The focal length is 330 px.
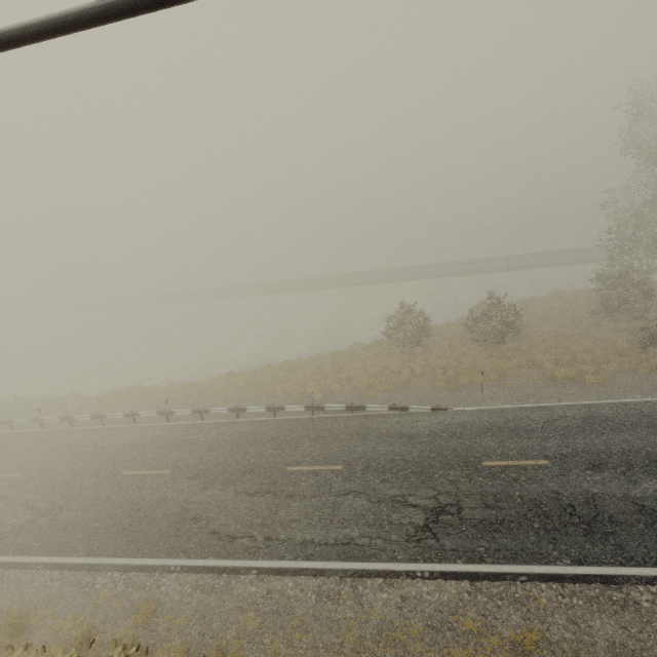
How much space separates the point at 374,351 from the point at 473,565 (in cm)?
1395

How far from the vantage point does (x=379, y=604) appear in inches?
337

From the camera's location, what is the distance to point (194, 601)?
9.26 metres

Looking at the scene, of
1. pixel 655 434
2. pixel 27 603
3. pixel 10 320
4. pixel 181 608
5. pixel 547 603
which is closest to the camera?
pixel 547 603

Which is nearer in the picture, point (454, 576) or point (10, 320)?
point (454, 576)

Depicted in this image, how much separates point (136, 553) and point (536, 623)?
1155cm

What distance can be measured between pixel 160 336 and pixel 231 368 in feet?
52.0

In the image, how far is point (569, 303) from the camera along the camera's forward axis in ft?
85.9

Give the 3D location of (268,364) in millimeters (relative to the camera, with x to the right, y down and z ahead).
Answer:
(-4068, 2468, 22250)

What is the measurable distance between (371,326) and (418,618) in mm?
21912

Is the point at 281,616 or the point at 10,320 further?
the point at 10,320

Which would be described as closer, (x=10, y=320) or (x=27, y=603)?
(x=27, y=603)

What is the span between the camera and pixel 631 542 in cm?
892

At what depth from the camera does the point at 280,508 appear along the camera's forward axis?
11.5 metres

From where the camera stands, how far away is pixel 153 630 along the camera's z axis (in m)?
8.70

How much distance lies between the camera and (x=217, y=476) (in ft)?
43.5

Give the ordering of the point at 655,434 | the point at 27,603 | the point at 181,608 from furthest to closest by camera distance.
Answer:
the point at 655,434 > the point at 27,603 > the point at 181,608
